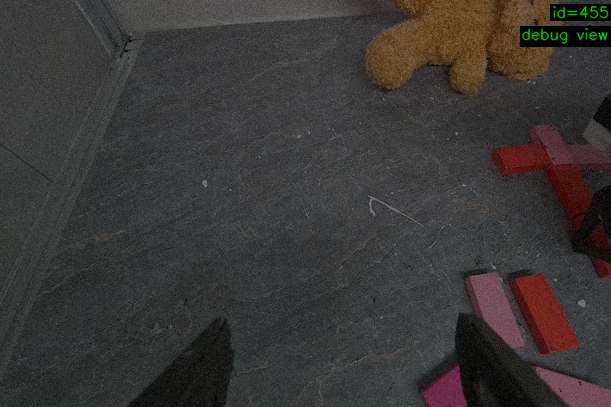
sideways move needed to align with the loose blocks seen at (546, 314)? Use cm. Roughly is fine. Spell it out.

Eighteen centimetres to the right.

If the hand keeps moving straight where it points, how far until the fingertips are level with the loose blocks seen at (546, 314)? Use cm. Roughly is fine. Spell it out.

Twelve centimetres.

